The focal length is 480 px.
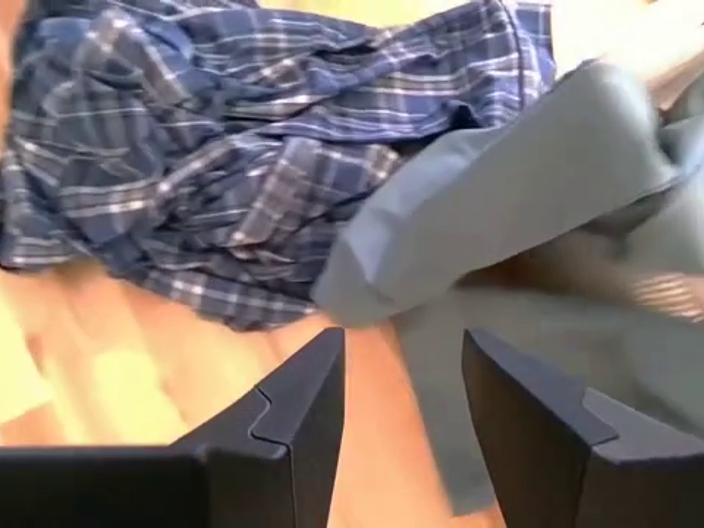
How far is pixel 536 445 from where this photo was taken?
7.0 centimetres

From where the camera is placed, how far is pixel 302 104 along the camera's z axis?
1.222 ft

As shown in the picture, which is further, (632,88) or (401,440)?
(401,440)

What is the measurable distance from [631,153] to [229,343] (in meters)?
0.323

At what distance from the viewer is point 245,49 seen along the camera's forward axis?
0.364 meters

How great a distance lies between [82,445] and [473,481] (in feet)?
1.057

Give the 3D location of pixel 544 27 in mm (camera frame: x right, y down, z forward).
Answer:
(186, -228, 454)

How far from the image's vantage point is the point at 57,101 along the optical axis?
0.337m

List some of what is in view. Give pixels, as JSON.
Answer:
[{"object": "grey-blue garment", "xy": [588, 220]}]

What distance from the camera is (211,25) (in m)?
0.351

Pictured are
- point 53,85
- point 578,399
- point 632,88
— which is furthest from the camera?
point 53,85

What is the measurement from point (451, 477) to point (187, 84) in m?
0.369

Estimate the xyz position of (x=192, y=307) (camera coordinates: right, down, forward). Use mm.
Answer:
(-134, 37, 403)

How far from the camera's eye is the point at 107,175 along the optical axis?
1.170ft

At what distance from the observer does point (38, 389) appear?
0.400m

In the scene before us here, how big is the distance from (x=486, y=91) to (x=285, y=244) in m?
0.220

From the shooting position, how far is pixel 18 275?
0.418 m

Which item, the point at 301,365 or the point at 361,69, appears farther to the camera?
the point at 361,69
